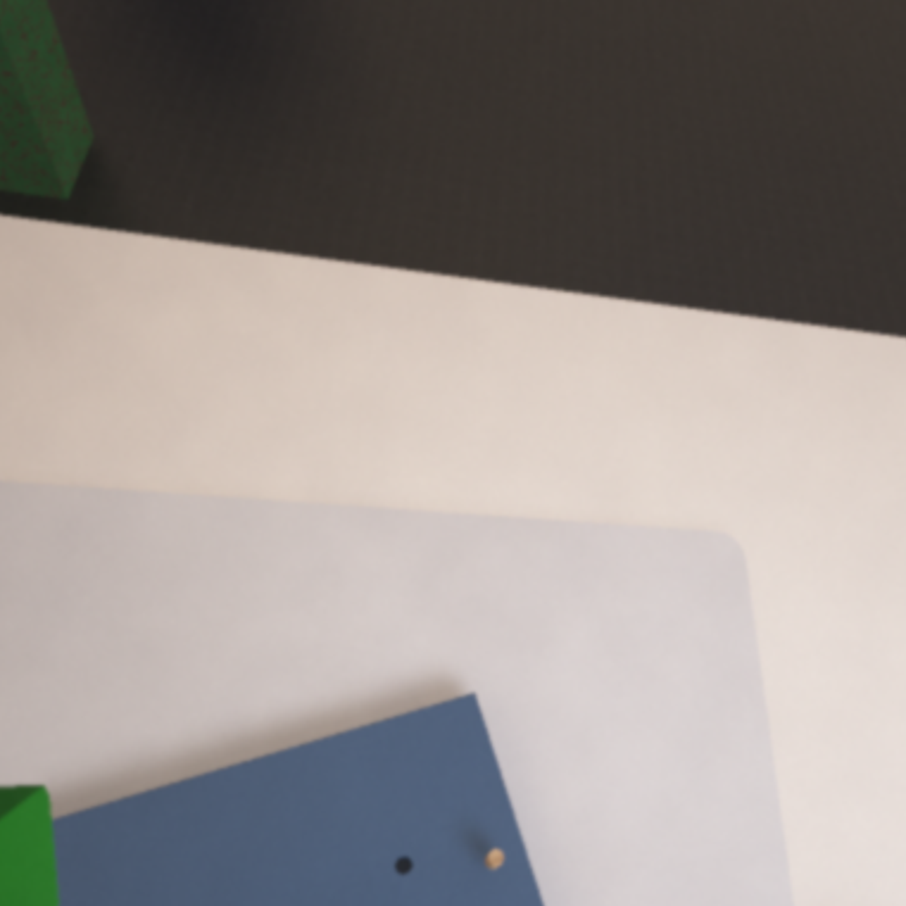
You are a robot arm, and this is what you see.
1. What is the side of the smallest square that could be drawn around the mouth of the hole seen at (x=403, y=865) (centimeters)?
about 0.7 centimeters
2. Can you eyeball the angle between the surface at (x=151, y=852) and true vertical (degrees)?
about 90°
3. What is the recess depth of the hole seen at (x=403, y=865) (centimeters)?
about 0.8 centimeters
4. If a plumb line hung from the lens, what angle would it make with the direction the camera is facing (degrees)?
about 33°
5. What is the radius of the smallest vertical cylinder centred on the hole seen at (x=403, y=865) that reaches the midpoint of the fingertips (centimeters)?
about 2.6 centimeters
